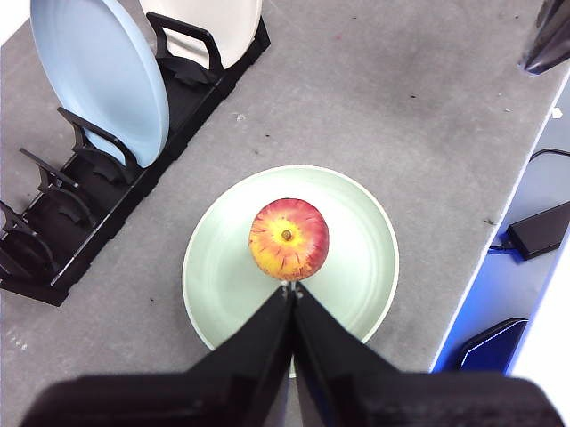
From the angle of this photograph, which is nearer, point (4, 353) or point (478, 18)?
point (4, 353)

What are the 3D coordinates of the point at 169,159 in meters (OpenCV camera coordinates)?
(-0.144, -0.065, 0.478)

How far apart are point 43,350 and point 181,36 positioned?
39.0 cm

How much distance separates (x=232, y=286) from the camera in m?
0.394

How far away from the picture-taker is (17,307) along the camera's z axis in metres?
0.443

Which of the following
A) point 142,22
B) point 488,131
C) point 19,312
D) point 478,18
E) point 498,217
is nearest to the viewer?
point 498,217

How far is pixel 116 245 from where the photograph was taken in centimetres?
45.1

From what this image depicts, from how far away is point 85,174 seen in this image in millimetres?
489

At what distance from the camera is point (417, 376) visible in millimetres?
57

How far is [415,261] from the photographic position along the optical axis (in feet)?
1.218

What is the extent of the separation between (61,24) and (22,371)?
14.19 inches

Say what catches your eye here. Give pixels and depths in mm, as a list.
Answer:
- apple [289, 239]: 331 mm

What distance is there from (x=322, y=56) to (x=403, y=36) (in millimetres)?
100

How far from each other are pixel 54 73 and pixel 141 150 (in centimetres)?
13.7

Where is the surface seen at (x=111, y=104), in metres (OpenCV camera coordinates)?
(-0.201, -0.123, 0.454)

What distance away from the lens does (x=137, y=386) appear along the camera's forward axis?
5.5cm

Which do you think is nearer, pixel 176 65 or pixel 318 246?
pixel 318 246

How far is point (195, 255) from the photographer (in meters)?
0.401
